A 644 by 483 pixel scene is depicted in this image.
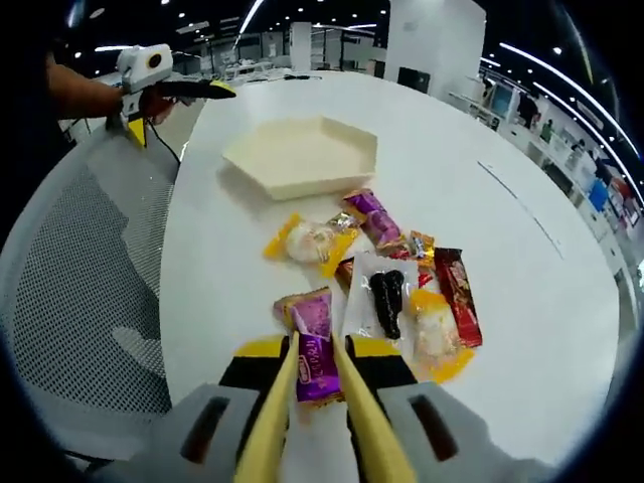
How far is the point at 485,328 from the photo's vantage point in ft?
0.454

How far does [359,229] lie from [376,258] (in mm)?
49

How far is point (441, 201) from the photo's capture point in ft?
0.801

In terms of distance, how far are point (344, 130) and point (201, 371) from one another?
1.197 ft

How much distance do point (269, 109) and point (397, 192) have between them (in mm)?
445

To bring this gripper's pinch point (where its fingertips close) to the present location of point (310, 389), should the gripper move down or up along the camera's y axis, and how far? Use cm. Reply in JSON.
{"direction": "down", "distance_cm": 2.6}

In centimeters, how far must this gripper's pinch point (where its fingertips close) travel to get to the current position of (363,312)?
2.5

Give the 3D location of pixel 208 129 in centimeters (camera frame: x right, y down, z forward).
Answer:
(-26.7, -27.7, 40.8)

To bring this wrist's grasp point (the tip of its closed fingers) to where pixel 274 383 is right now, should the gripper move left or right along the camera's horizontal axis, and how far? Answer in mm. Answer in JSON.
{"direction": "left", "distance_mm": 27}

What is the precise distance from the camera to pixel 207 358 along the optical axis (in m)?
0.127

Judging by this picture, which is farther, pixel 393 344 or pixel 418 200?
pixel 418 200

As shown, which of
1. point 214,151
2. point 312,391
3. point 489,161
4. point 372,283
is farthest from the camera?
point 489,161

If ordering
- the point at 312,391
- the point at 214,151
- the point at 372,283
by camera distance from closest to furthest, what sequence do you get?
the point at 312,391 → the point at 372,283 → the point at 214,151

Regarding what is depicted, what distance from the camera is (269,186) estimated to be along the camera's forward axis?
195 millimetres

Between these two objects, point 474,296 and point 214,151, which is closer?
point 474,296

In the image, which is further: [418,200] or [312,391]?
[418,200]

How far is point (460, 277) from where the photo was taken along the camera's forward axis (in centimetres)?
15.8

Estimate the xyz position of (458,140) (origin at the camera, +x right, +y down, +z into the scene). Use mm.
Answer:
(365, -272, 419)

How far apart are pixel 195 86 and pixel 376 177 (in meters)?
0.314

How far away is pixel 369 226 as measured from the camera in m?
0.198

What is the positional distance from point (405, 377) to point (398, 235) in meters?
0.141

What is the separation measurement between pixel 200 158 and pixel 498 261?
18.65 inches

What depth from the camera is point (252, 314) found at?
0.500 ft

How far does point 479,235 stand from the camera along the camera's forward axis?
20.9 centimetres

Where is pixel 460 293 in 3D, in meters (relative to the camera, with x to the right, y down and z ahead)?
(0.121, 0.042, 0.149)

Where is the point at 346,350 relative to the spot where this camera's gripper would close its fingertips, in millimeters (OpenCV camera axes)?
(2, -5, -37)

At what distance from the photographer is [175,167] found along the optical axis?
12.32 inches
